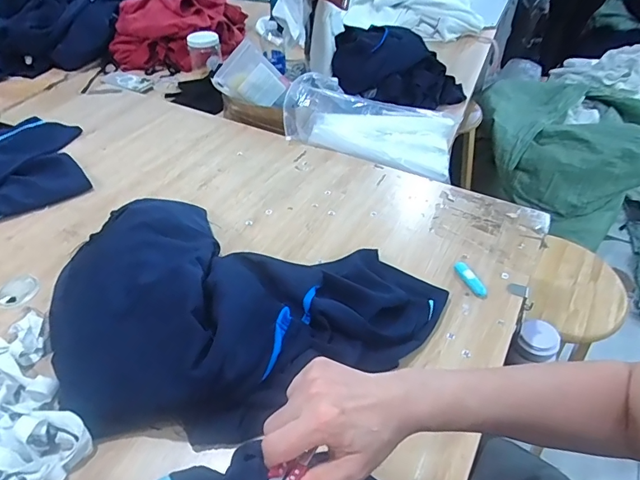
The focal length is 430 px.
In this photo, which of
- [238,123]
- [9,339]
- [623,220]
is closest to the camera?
[9,339]

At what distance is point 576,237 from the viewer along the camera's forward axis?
64.60 inches

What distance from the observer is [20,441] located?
0.47m

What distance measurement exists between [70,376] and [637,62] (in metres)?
2.02

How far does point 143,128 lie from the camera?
0.99 metres

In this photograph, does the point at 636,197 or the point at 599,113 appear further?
the point at 636,197

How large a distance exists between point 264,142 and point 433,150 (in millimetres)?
375

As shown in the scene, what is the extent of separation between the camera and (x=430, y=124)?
990mm

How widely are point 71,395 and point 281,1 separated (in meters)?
0.96

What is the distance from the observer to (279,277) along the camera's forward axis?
24.68 inches

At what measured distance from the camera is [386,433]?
1.031ft

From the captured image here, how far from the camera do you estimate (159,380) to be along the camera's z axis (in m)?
0.50

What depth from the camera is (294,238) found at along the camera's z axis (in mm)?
751

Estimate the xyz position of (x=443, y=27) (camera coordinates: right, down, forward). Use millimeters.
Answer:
(393, -679, 1379)

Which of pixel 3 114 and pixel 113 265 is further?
pixel 3 114

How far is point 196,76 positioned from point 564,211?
1304 mm

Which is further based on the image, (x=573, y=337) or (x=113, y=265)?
(x=573, y=337)

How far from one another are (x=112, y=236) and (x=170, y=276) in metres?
0.12

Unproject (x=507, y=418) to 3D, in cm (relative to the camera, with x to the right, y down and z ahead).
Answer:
(14.6, 14.0, 34.5)

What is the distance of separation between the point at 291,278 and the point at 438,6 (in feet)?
3.86

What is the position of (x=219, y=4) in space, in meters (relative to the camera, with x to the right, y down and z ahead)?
(-0.337, -0.787, 1.422)

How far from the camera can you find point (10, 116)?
1162mm

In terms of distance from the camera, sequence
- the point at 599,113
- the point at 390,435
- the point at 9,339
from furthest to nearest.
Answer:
the point at 599,113, the point at 9,339, the point at 390,435
